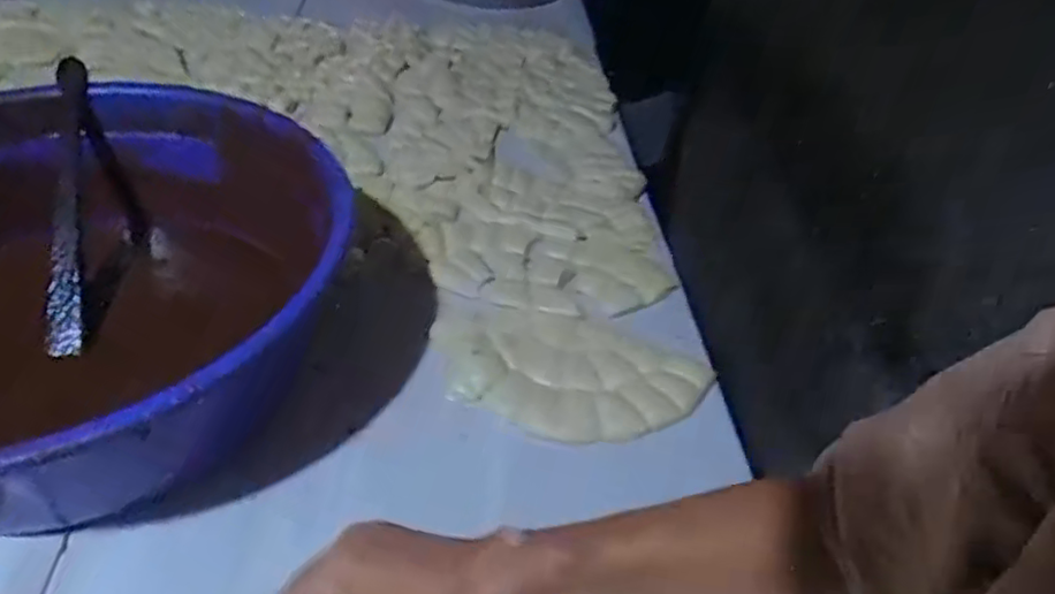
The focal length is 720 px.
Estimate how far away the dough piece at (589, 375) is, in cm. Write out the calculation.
Edges: (430, 331), (701, 399)
Real size ≈ 24.7 cm
Size in the image = √((701 - 430)² + (399 - 331)²) = 279 px
Depth = focal length · real size / size in the image = 720 · 24.7 / 279 = 63.7 cm
